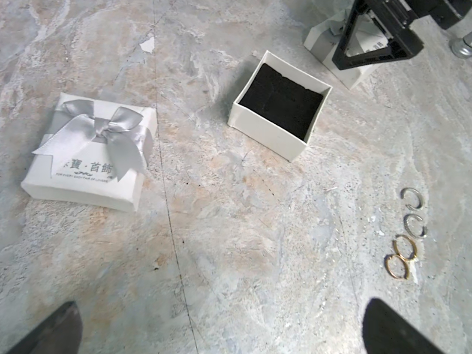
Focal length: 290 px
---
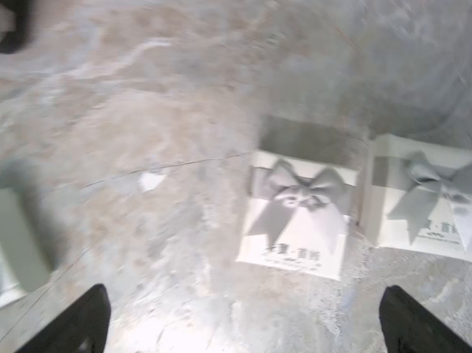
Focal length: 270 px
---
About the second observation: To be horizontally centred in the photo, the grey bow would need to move left.
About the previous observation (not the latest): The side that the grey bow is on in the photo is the left.
